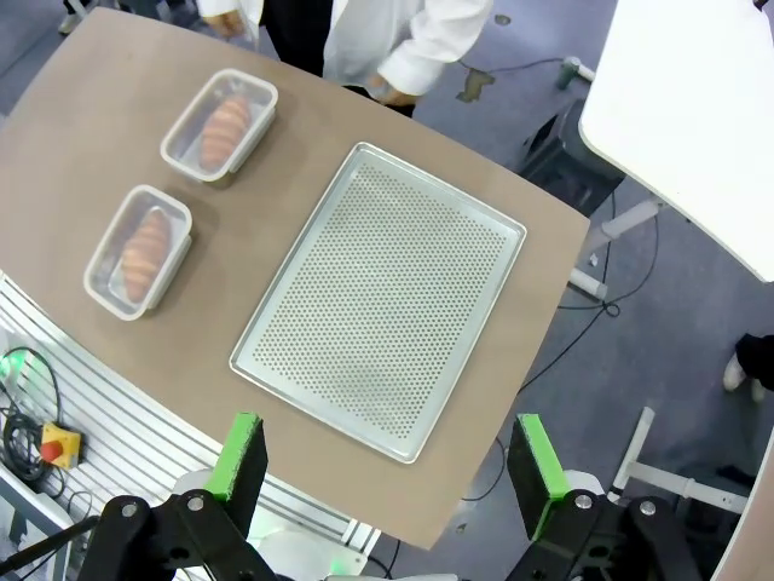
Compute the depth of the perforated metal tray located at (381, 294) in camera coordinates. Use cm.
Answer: 64.7
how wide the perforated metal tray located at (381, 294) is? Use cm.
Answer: 31.0
